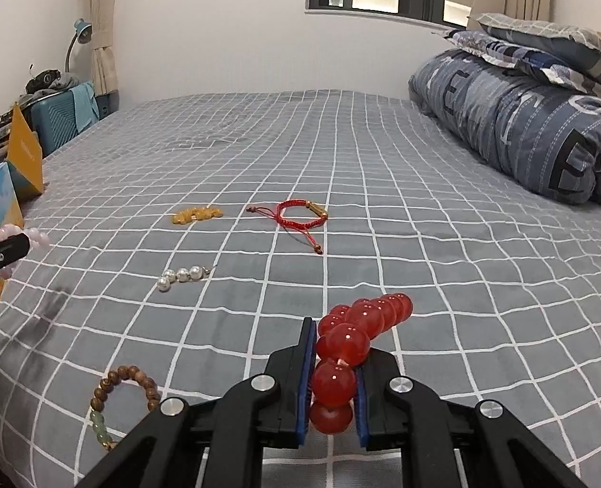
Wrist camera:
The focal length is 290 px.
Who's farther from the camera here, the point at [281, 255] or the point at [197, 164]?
the point at [197, 164]
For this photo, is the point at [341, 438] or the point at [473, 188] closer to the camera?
the point at [341, 438]
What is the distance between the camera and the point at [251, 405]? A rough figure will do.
6 centimeters
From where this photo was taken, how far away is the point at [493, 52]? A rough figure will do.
53 centimeters
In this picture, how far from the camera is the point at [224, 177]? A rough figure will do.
46 centimeters
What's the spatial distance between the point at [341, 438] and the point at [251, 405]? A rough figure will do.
9 centimeters
